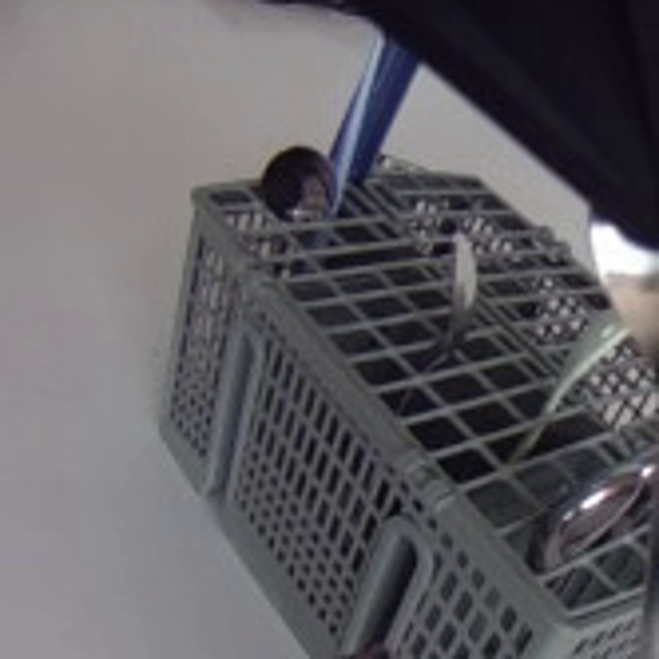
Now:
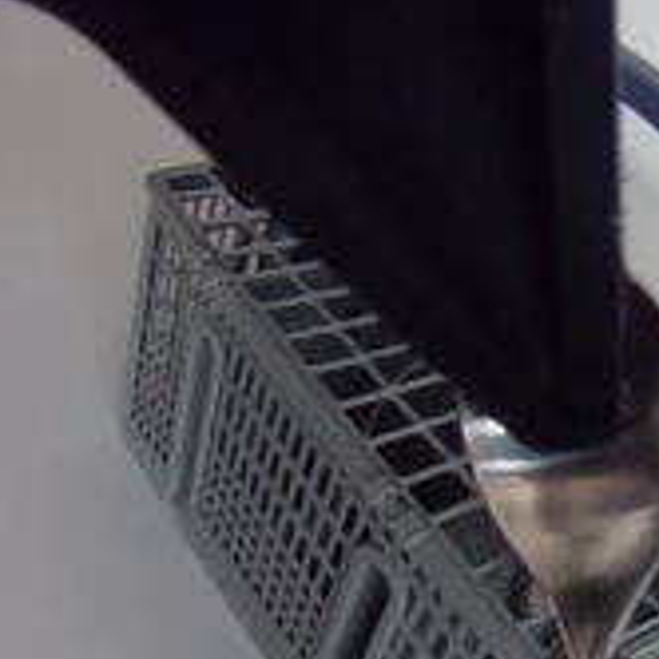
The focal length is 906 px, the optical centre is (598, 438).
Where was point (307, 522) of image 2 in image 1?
[341, 500]
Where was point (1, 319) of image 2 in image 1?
[42, 331]
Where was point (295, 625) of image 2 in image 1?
[327, 601]
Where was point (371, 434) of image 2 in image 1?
[402, 415]
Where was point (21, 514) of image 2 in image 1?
[66, 506]
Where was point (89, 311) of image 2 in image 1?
[124, 325]
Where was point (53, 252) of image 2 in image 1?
[88, 270]
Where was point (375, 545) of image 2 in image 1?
[404, 516]
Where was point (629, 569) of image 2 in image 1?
moved
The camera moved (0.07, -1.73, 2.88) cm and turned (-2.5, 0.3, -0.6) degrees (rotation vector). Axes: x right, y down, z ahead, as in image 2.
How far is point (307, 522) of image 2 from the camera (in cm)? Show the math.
In image 1: (341, 500)
Lens distortion: too large to triangulate
Estimated depth ≈ 25.3 cm
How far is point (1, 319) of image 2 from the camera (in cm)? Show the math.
In image 1: (42, 331)
Lens distortion: too large to triangulate
Estimated depth ≈ 34.5 cm
